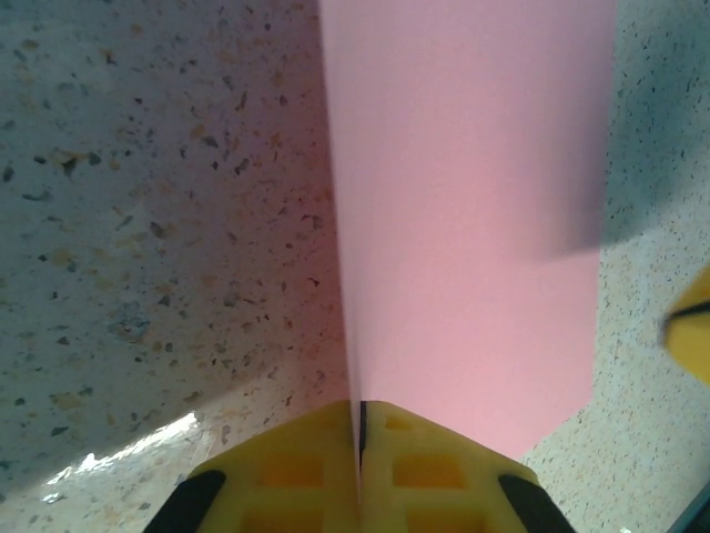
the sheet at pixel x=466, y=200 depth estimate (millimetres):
136
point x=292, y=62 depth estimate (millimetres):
96
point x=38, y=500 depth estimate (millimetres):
85
